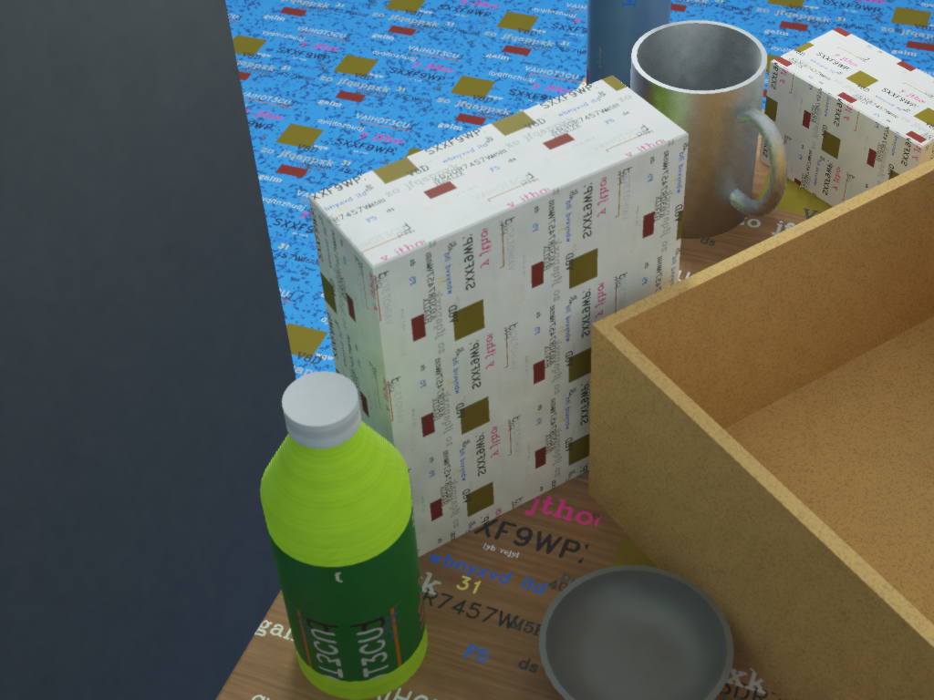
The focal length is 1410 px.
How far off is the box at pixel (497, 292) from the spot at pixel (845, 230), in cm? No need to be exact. ~20 centimeters
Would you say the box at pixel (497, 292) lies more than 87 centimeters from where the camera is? no
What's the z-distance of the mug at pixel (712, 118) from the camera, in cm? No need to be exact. ~81 centimeters
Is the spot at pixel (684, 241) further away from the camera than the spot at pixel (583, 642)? yes
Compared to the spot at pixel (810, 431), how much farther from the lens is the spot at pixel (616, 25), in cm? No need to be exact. ~13 centimeters
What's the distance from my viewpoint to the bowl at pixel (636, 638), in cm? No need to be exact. ~66 centimeters
